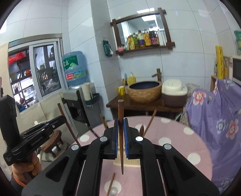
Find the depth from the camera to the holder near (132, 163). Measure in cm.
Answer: 31.2
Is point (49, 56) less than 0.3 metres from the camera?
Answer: No
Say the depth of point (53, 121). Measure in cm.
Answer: 14.9
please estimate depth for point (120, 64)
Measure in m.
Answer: 1.258
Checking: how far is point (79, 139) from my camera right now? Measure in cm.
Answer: 53.7
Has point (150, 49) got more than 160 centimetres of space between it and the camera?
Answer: No
